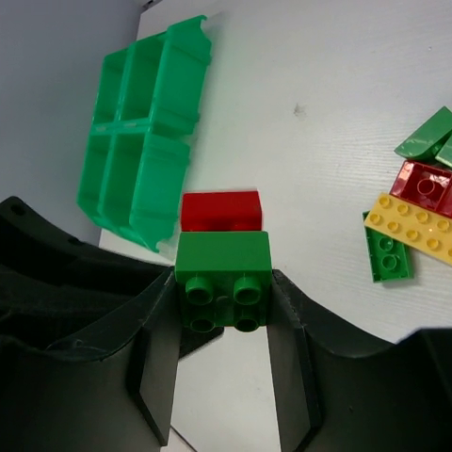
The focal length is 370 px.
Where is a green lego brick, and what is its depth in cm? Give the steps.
Location: (223, 273)
Edge pixels: (222, 231), (224, 324)
Size in the image = √((224 - 222)² + (324 - 231)²) = 93 px
True size ≈ 3.4 cm
Depth = focal length × true size / size in the image = 370 × 3.4 / 93 = 13.5 cm
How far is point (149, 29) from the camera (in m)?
0.760
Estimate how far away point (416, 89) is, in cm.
32.3
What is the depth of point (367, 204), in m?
0.343
